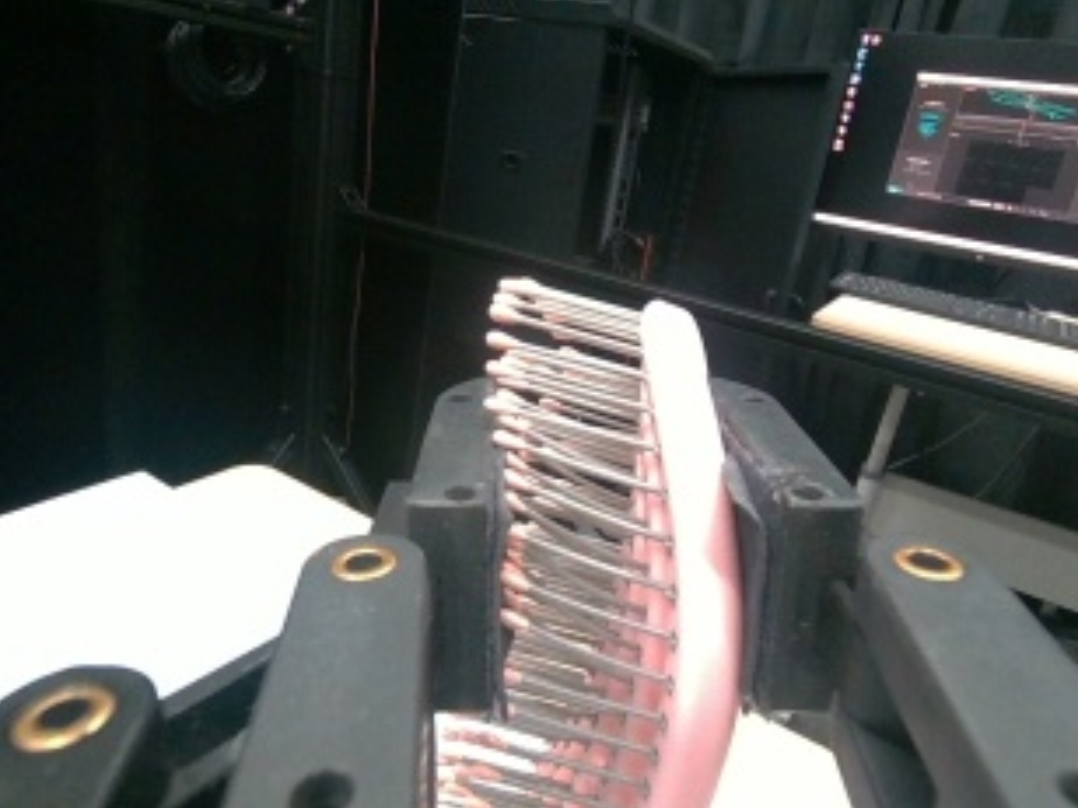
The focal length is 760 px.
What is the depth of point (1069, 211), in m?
1.236
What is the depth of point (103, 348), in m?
1.199
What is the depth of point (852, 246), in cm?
142.8
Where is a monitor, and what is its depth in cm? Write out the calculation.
Position in the image: (1072, 159)
Edge pixels: (1041, 268), (1056, 42)
Span in the image = sqrt((1056 - 1041)**2 + (268 - 42)**2) = 226 px
Physical span ~ 35.7 cm
Distance = focal length * physical span / span in the image = 760 * 35.7 / 226 = 120.1 cm
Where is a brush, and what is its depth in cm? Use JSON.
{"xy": [603, 736], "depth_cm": 9.1}
